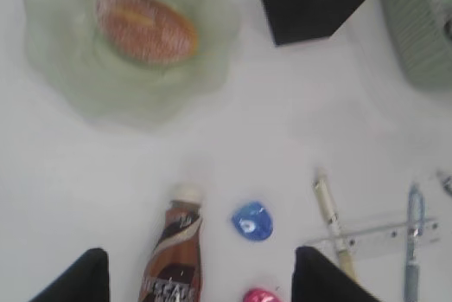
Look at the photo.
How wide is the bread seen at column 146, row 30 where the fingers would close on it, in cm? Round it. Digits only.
6

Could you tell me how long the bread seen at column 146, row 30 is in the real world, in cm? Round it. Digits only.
11

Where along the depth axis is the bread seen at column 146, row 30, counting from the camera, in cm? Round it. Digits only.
42

